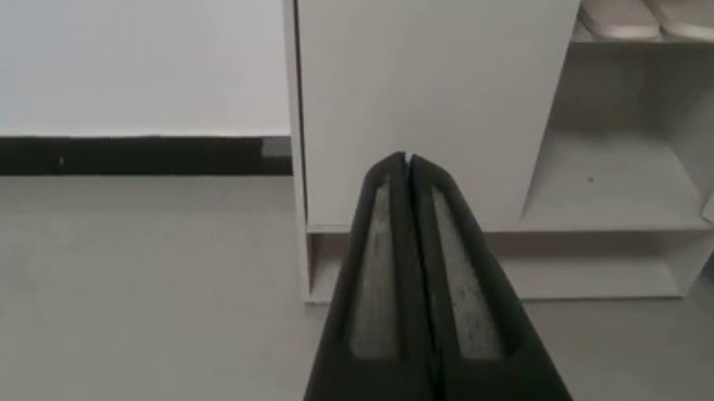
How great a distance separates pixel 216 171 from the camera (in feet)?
3.466

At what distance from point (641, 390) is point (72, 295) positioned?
0.806 metres

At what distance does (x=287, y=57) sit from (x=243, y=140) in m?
0.454

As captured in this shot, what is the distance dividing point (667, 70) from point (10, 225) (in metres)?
1.063

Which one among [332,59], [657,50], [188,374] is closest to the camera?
[332,59]

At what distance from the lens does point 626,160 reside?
0.888 metres

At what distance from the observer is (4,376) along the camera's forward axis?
786mm

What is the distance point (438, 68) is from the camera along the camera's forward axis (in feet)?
2.036

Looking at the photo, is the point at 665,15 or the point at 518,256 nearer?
the point at 665,15

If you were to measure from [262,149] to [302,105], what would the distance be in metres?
0.423

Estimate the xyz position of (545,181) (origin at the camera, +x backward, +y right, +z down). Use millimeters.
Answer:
(-851, 264, -27)

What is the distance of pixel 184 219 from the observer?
3.225 ft

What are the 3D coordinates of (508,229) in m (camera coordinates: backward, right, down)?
(-0.781, 0.195, 0.037)

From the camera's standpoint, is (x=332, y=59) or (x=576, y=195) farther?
(x=576, y=195)

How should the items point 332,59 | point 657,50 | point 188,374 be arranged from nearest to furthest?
point 332,59 → point 188,374 → point 657,50

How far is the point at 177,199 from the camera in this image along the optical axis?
1.012 m

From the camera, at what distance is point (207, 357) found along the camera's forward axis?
2.663 feet

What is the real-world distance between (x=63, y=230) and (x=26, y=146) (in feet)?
0.563

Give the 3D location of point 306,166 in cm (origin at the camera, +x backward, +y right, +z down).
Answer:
(-68.3, -5.8, -3.8)

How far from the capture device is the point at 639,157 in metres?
0.895

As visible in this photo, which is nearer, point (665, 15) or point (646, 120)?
point (665, 15)

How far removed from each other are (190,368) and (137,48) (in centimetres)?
48.3

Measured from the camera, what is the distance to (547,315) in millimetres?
877
